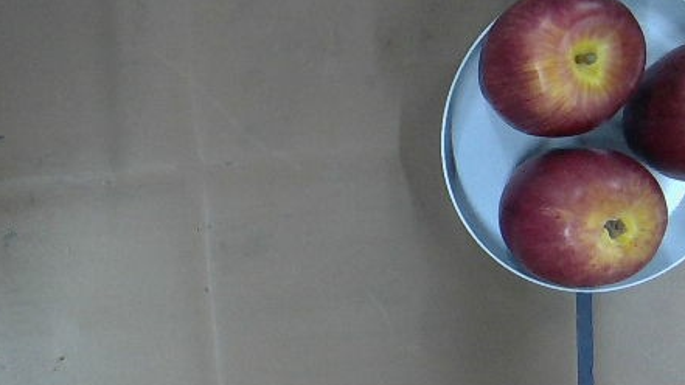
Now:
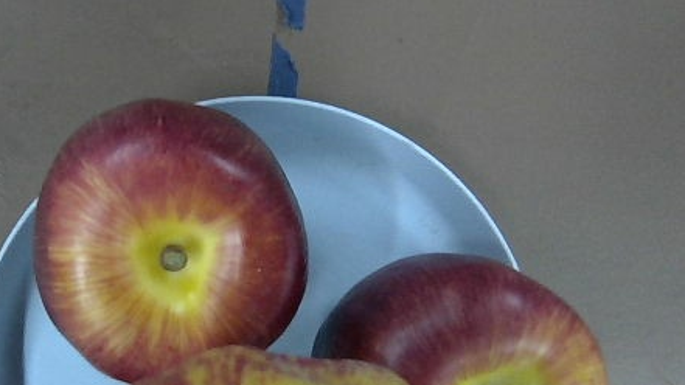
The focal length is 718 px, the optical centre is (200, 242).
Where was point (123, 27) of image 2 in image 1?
out of view
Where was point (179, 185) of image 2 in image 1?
[589, 22]
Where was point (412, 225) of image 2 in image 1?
[662, 35]
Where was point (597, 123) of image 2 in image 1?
out of view
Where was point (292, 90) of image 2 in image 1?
out of view
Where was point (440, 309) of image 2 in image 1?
out of view
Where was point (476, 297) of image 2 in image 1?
out of view
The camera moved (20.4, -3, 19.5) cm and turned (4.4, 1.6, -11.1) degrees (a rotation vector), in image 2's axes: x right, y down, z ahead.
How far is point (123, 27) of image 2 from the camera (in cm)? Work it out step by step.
Match in image 1: out of view, so can't triangulate
Depth ~ 24.2 cm
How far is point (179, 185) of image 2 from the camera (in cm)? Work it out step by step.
Match in image 1: (589, 22)
Lens distortion: small
With the camera's turn undone = (589, 22) rotated by (-4.4, -1.6, 11.1) degrees = (586, 157)
Parallax in x = 586 - 179 = 407 px
Pixels from centre = 586 - 200 = 386 px
Depth = (focal length * move right - pixels from centre * move ahead) / parallax = (718 * 20.4 - 386 * 19.5) / 407 = (14647.2 - 7527) / 407 = 7120.2 / 407 = 17.5 cm
